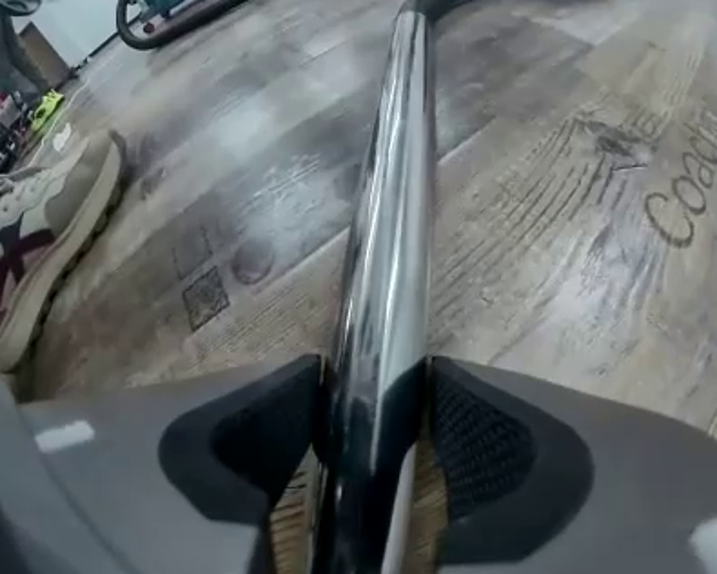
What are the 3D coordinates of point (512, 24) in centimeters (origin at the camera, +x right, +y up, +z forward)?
(14.9, 24.8, 16.5)

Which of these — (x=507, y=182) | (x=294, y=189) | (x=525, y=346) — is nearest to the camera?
(x=525, y=346)

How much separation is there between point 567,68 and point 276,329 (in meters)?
0.274

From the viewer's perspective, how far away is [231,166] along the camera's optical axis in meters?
0.188

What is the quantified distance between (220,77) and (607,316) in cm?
42.7

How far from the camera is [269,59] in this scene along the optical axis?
24.3 cm

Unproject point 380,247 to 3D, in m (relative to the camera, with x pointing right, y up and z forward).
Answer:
(0.009, 0.016, 0.110)

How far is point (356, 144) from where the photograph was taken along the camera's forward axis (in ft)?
0.526

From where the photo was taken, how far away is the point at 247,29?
31.5 centimetres

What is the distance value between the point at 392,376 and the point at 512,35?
0.957 feet

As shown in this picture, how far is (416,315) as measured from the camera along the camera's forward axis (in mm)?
107

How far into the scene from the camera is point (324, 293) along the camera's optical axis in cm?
13.5

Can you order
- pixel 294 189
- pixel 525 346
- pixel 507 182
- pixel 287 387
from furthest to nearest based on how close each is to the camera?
pixel 294 189 → pixel 507 182 → pixel 525 346 → pixel 287 387

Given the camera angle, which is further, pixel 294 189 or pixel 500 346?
pixel 294 189

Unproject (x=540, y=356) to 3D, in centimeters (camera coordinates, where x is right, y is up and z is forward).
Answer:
(7.2, -3.1, 10.0)

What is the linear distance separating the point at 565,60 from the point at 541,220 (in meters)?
0.167

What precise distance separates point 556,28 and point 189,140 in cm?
38.3

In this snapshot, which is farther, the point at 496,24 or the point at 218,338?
the point at 496,24

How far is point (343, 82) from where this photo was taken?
0.619 ft

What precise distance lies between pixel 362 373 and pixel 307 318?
4.2cm

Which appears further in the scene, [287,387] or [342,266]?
[342,266]

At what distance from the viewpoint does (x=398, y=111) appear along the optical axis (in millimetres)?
121

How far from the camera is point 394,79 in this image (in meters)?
0.127
